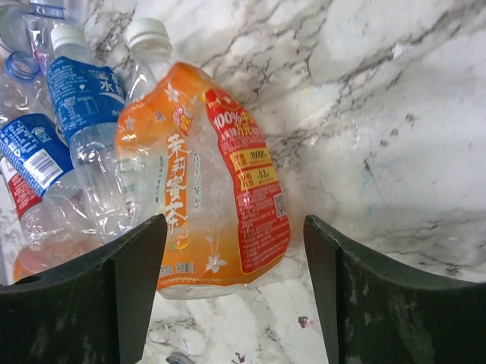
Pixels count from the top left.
How far is the label at pixel 86,94 from the end effector fingertips (mm)? A rough figure will do. Just the number.
198
Is the bottle at pixel 31,145 leftwards compared to the claw?
Yes.
Approach-axis distance from fingertips to the bottle at pixel 31,145, please. Answer in mm. A rough figure will do. Just the number.
131
